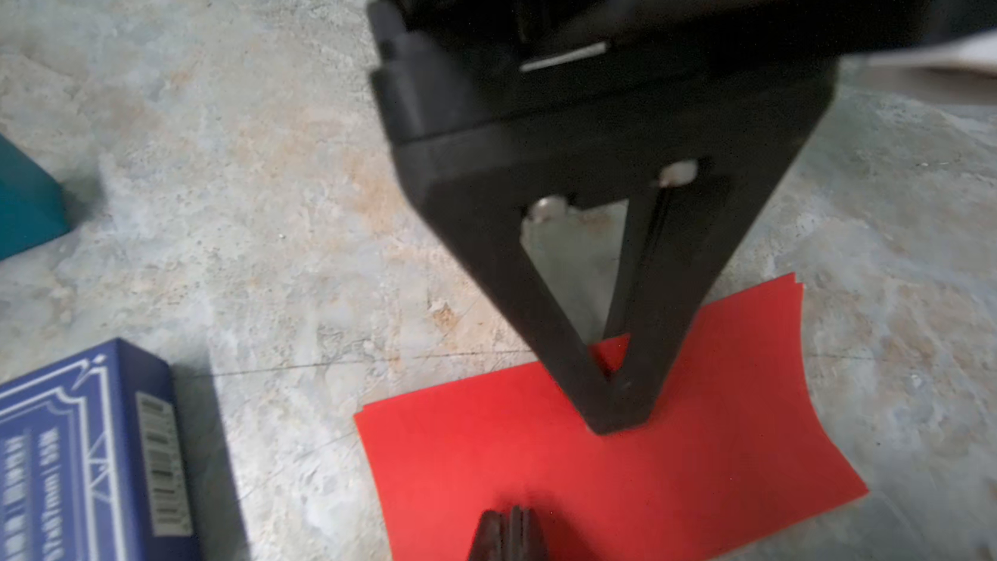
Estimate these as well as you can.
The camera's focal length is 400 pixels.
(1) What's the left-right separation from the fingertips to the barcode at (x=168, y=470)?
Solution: left: 7.9 centimeters
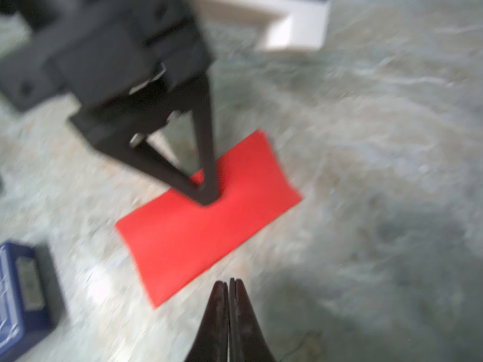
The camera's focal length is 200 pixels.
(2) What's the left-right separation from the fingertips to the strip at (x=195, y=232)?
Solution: left: 2.1 centimeters
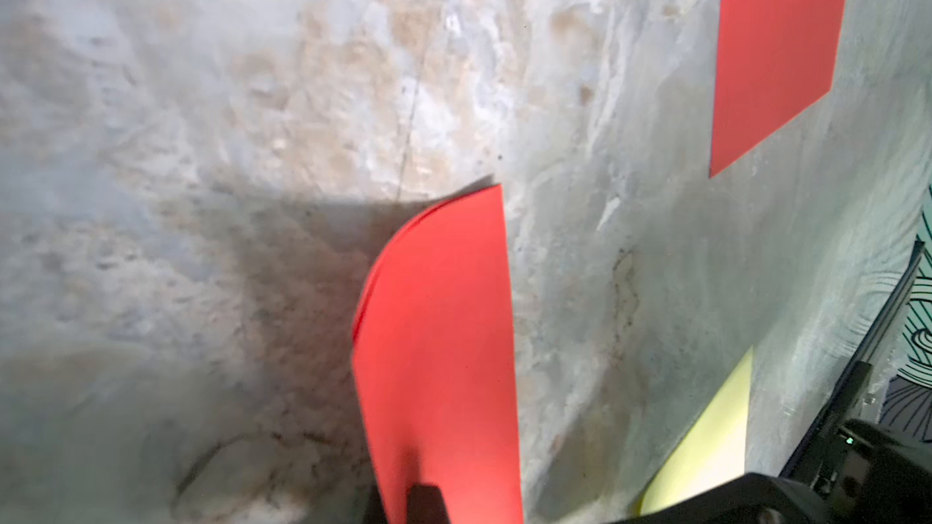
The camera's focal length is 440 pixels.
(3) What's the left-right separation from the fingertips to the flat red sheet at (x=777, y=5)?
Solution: right: 13.5 centimeters
